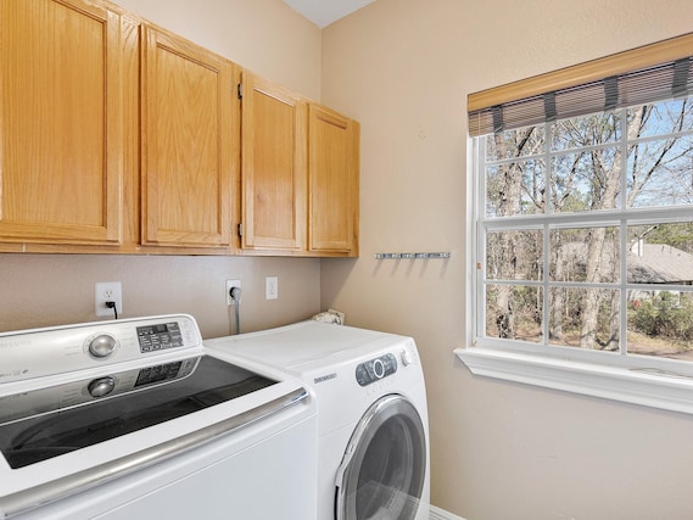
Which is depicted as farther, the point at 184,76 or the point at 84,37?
the point at 184,76

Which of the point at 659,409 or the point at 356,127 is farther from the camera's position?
the point at 356,127

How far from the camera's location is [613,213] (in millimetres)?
1510

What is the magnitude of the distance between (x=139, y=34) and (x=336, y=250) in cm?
123

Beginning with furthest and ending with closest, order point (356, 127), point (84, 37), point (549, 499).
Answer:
point (356, 127), point (549, 499), point (84, 37)

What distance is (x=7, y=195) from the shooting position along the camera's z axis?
37.0 inches

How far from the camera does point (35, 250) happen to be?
3.27 ft

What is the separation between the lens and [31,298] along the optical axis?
4.09ft

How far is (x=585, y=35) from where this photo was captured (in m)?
1.49

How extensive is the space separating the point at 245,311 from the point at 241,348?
1.65ft

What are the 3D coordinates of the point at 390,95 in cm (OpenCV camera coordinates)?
(24, -92, 204)

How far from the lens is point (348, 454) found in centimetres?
119

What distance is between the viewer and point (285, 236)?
1.69 metres

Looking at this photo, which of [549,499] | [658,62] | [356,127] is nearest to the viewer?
[658,62]

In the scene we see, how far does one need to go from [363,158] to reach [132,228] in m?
1.34

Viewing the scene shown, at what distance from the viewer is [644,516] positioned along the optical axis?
138 cm

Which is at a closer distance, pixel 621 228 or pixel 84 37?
pixel 84 37

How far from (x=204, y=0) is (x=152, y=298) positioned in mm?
1419

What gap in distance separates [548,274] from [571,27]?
104 centimetres

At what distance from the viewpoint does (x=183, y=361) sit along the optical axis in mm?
1290

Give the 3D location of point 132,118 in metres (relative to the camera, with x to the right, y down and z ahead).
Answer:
(-0.70, -0.46, 1.18)

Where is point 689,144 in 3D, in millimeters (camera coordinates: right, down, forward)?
(1290, -435, 1389)

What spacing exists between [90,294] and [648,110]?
2295mm
